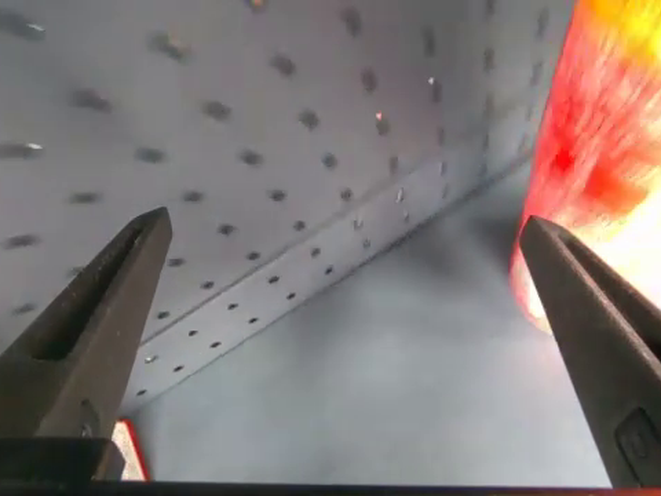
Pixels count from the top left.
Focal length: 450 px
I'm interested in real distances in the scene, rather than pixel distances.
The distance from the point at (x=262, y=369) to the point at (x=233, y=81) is 6 inches.
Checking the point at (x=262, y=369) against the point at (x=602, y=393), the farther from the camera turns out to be the point at (x=262, y=369).
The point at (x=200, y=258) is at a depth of 7 inches.
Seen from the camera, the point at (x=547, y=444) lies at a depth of 8 inches.
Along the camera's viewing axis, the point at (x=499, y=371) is 8 inches out.
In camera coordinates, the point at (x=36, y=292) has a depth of 6 inches.
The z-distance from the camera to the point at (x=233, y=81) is 5 inches.
